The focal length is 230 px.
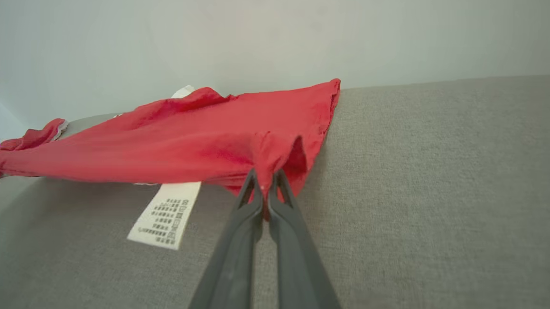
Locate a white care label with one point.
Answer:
(165, 214)

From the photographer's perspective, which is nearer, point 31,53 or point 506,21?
point 506,21

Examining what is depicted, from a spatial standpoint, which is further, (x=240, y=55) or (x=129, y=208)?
(x=240, y=55)

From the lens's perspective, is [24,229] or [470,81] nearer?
[24,229]

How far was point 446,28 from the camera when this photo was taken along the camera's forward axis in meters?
0.39

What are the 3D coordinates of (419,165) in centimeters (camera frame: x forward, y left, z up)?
(19.7, -12.4, -0.9)

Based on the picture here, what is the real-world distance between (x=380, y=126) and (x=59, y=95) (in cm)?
99.0

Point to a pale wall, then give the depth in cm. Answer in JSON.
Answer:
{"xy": [274, 26], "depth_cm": 46.4}

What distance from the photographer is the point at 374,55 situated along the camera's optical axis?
447mm

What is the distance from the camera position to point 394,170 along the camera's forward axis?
0.652ft

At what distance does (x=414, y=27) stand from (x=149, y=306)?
52.6cm

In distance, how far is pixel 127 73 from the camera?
0.63 meters

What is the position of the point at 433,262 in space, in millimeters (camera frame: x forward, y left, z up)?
(138, -98, -67)

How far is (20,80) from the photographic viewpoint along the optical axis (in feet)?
2.52

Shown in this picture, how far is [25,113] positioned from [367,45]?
4.058 ft

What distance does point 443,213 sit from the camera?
160 millimetres

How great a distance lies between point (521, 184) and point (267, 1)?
17.96 inches

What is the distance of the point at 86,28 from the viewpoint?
0.58m

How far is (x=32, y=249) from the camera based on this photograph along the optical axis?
229 millimetres
